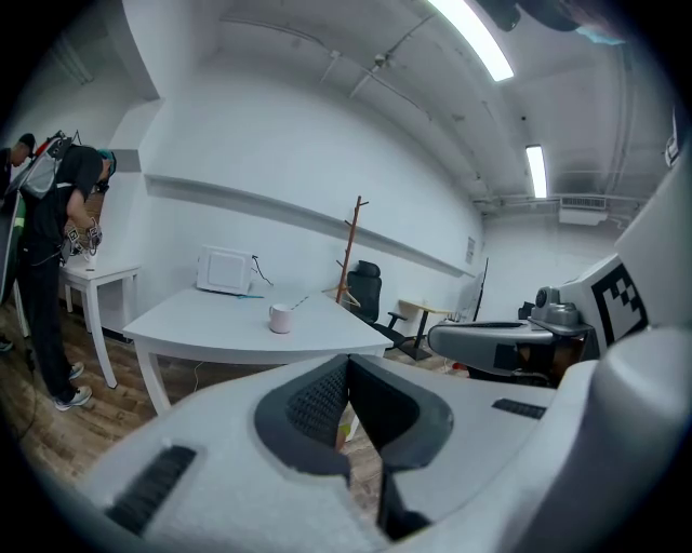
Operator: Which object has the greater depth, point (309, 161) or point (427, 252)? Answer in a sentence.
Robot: I'd go with point (427, 252).
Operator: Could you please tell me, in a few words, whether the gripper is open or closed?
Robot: Mostly closed, fingertips nearly touching
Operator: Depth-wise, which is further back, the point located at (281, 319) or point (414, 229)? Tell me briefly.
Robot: Farther: point (414, 229)
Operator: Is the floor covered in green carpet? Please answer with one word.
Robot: No
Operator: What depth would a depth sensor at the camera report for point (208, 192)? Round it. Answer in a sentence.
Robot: Its depth is about 1.1 m.
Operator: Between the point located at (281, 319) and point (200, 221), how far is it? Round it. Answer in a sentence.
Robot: My estimate is 1.3 m.
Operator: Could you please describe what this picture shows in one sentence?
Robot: A wide-angle view from a robot's gripper shows a white-walled room with white tables, a mug, a coat stand, an office chair and people standing at the left.
